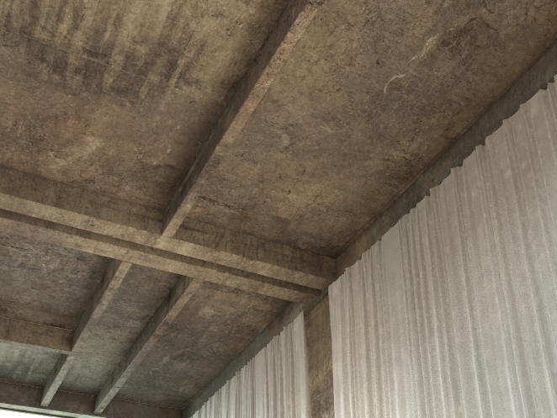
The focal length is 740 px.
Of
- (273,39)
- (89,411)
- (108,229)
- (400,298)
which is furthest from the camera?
(89,411)

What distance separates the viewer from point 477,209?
1094 cm

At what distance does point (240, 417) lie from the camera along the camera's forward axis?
56.1 ft

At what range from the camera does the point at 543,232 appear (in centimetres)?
947

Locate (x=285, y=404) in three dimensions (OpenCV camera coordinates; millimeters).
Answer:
(126, 4032, 15030)

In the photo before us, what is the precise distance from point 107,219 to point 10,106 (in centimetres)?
241

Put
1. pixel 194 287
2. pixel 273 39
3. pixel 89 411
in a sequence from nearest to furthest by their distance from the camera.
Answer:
pixel 273 39, pixel 194 287, pixel 89 411

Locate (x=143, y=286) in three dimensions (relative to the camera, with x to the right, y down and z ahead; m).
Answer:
(-2.87, 1.66, 15.97)

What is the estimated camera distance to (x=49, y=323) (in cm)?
1729

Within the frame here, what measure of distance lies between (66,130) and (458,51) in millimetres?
6064

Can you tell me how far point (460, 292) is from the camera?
423 inches

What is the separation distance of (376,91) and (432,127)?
123cm

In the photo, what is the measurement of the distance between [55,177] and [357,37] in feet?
18.8

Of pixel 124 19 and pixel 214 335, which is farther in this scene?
pixel 214 335

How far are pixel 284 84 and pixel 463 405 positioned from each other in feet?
17.5

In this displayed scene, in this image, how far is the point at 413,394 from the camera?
11.0m

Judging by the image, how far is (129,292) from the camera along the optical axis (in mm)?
16167

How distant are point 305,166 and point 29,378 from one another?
1121 centimetres

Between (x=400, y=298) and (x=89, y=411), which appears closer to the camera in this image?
(x=400, y=298)

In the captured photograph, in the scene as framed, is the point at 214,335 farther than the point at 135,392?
No

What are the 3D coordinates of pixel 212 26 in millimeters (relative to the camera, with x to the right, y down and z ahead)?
(-860, -2389, 10575)

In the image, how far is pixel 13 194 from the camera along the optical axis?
12660 mm

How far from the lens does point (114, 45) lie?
10864 mm
